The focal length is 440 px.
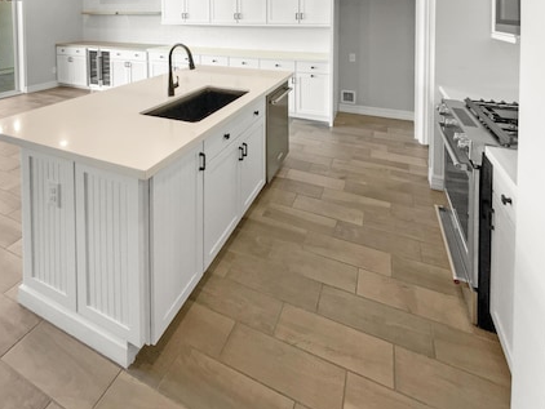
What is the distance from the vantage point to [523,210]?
1256mm

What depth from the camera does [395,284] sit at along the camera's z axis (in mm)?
2452

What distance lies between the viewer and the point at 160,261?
1.81 meters

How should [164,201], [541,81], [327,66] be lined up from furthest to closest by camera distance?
[327,66] > [164,201] > [541,81]

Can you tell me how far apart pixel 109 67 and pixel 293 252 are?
6.37 metres

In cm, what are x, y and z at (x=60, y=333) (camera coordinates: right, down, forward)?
(-98, 59, 200)

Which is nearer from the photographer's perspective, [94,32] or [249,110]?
[249,110]

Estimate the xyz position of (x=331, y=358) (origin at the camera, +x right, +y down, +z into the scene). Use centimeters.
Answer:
(25, 66, 190)

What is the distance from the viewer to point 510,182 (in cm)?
148

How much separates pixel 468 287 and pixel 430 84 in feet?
7.95

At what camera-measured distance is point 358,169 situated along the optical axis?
14.1 feet

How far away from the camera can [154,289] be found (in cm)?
179

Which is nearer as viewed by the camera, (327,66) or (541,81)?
(541,81)

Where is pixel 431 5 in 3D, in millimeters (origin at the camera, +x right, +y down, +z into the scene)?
(1409, -1763, 3832)

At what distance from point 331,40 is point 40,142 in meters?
4.68

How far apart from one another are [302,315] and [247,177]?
3.88 feet

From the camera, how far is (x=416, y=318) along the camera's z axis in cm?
218

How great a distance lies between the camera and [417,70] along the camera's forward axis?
5112 mm

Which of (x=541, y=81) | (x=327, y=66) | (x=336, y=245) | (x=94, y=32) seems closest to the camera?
(x=541, y=81)

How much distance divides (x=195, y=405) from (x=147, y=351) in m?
0.38

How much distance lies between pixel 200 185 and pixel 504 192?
1.34 meters

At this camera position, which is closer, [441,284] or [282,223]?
[441,284]

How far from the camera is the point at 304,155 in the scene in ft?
15.4
